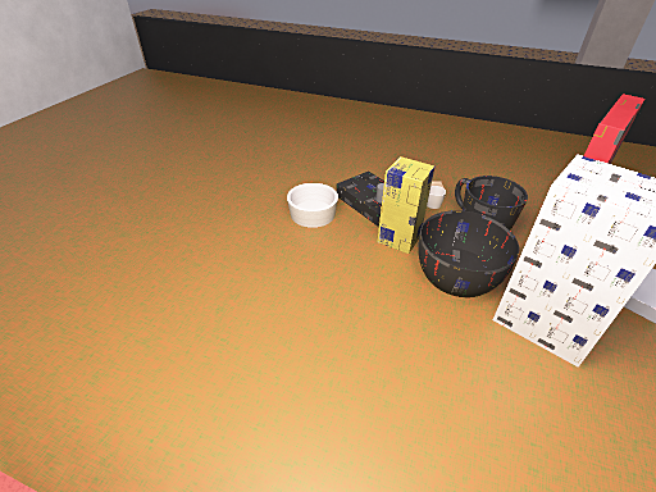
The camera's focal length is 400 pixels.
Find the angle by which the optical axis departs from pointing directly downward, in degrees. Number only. 49
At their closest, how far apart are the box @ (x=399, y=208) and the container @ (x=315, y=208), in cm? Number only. 8.9
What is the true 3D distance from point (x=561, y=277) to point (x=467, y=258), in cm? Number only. 19.0
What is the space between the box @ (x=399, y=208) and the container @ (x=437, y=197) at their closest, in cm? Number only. 8.6
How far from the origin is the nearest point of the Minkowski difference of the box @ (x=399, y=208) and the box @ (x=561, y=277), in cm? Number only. 15.6
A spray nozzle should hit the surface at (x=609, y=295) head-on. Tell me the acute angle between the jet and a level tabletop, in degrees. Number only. 0
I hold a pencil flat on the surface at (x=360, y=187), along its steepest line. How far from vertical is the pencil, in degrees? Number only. 89
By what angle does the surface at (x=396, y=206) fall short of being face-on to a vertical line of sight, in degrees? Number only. 90
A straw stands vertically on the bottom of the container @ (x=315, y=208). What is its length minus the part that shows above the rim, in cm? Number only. 3.3
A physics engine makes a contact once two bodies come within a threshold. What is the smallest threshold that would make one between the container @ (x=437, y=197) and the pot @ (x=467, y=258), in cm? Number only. 9.8
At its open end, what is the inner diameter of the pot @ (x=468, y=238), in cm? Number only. 13.1
